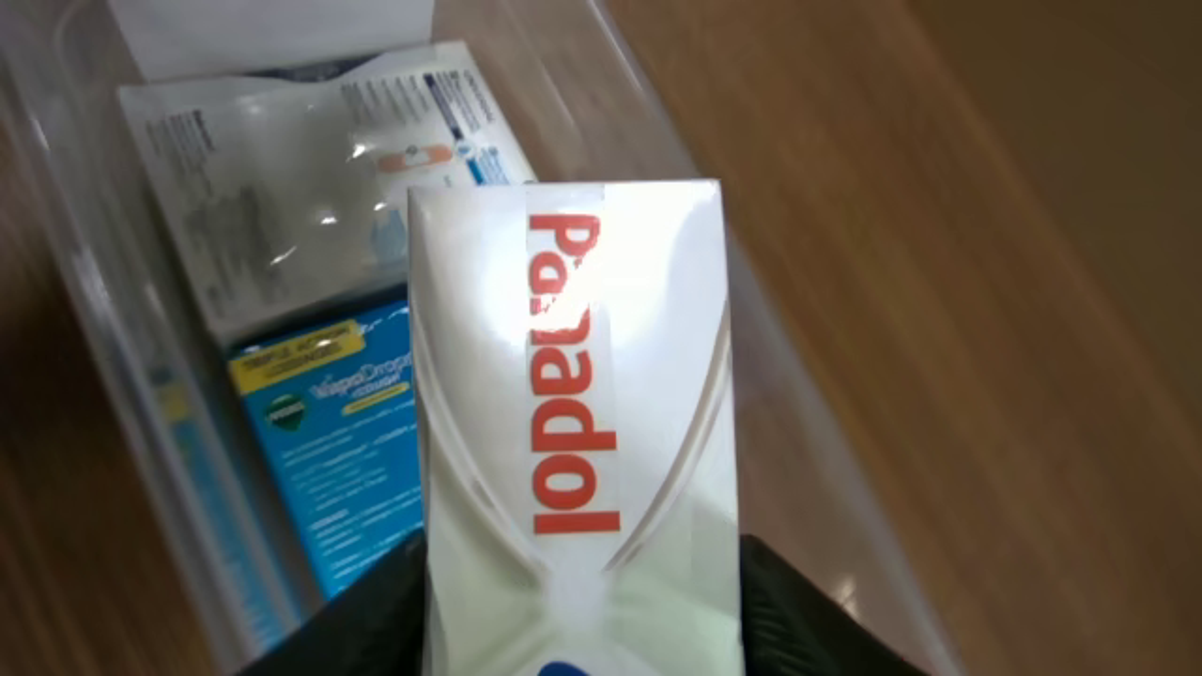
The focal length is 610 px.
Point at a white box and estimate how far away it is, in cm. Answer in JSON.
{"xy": [570, 273], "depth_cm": 8.1}
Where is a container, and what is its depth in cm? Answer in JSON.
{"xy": [590, 122], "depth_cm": 28.2}
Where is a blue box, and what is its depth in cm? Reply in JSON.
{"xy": [323, 382], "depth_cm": 17.2}
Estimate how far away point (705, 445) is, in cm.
8.0
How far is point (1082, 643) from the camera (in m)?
0.302
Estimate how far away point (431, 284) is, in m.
0.080
